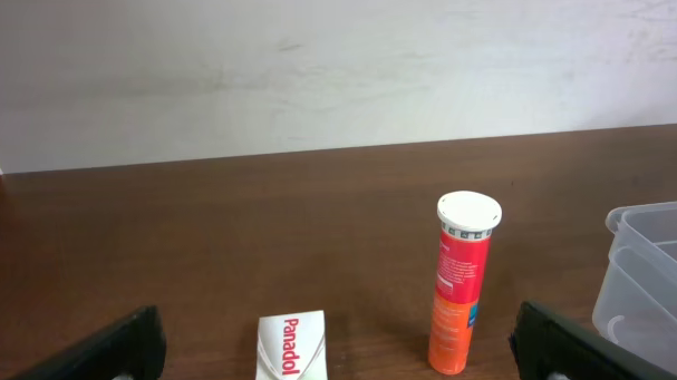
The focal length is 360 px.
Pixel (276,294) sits 13.3 inches from the camera.
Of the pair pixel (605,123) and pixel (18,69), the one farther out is pixel (605,123).
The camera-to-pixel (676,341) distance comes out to 8.5 inches.
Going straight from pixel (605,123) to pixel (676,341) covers 21.1 inches.
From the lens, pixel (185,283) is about 14.1 inches away.
